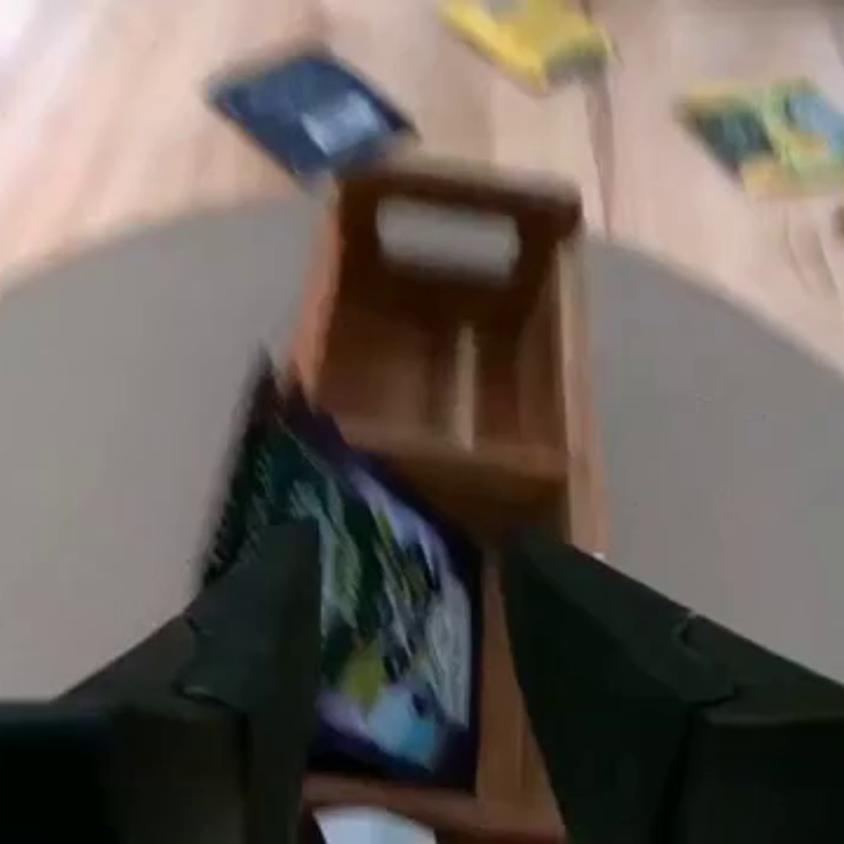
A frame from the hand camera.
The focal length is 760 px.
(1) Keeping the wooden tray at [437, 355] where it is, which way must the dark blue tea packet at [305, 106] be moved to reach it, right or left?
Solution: right
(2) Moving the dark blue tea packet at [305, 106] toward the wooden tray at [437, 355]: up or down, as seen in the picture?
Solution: down
